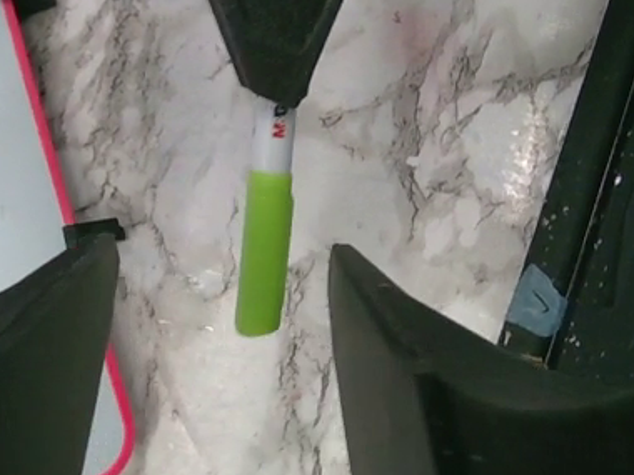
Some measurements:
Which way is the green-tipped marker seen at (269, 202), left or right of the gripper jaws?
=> My answer: right.
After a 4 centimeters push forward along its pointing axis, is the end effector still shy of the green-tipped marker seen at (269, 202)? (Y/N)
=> N
